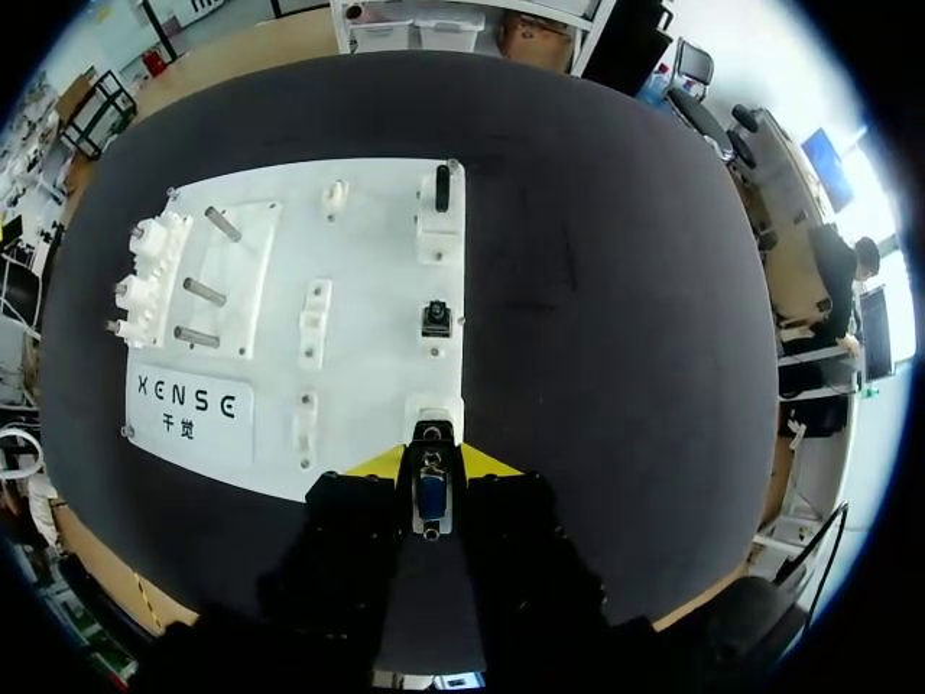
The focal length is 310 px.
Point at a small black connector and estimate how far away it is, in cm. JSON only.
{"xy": [435, 317], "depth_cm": 16.8}
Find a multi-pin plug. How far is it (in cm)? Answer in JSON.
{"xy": [429, 490], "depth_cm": 8.9}
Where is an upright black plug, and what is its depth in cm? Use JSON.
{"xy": [444, 190], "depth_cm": 16.0}
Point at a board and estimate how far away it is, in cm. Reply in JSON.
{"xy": [377, 289], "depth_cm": 19.0}
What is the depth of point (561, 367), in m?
0.199
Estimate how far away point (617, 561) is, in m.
0.176
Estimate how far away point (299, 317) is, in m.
0.184
